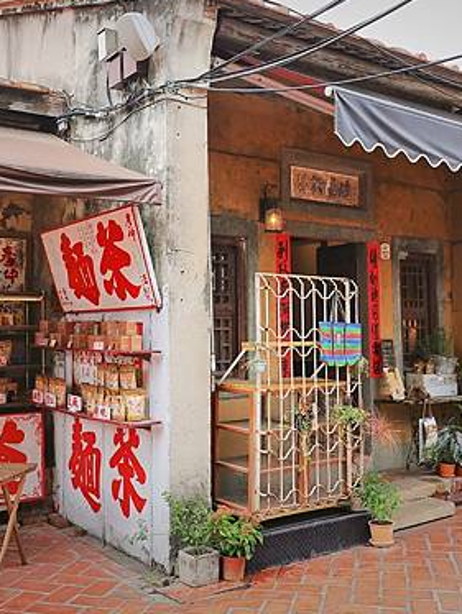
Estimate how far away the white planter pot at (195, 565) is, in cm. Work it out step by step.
Edges: (175, 567), (220, 567)
Actual size: about 32.2 cm
Size in pixels = 220 - 175 = 45 px
Focal length: about 690 px
Distance = focal length * actual size / size in pixels = 690 * 32.2 / 45 = 493.7 cm
